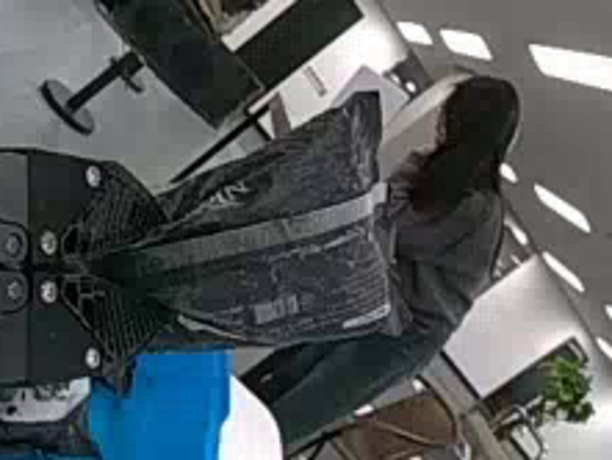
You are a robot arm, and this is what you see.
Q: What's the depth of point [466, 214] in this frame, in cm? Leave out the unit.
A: 147
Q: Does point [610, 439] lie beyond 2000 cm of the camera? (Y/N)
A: N
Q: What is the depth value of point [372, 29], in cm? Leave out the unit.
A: 806
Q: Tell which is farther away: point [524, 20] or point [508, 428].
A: point [508, 428]
